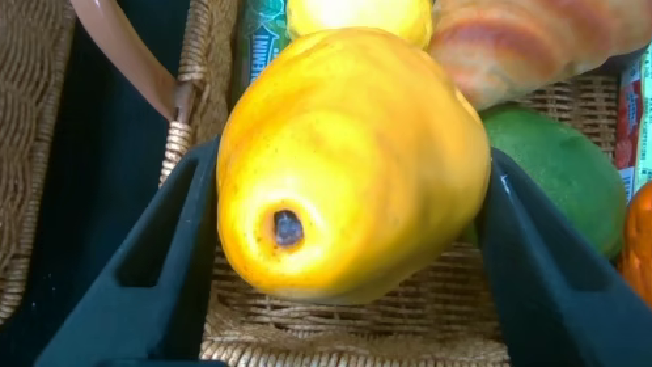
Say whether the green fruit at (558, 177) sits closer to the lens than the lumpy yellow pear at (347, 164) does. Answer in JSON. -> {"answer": false}
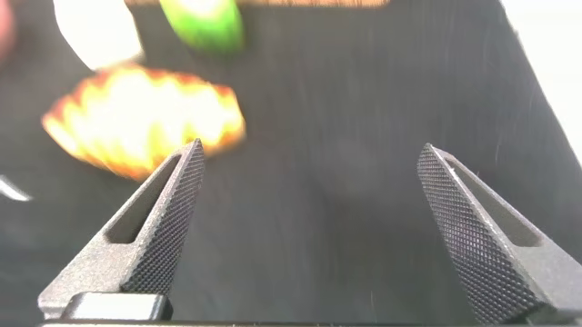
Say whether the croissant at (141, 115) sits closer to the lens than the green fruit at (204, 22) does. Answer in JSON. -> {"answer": true}
